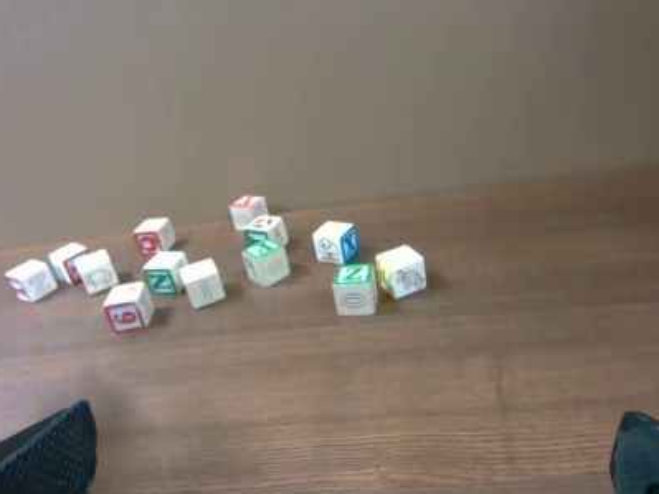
Query: Tell me the distance from the viewpoint to point (35, 96).
A. 0.307 m
B. 0.595 m
Result: B
Query: Tell me the distance from the viewpoint to point (222, 380).
A. 0.666 m
B. 0.393 m
Result: B
Query: Tell me the distance from the viewpoint to point (413, 227).
A. 0.878 m
B. 0.553 m
C. 1.395 m
Result: B
Query: Tell me the distance from the viewpoint to point (232, 212).
A. 0.302 m
B. 0.428 m
C. 0.606 m
Result: C
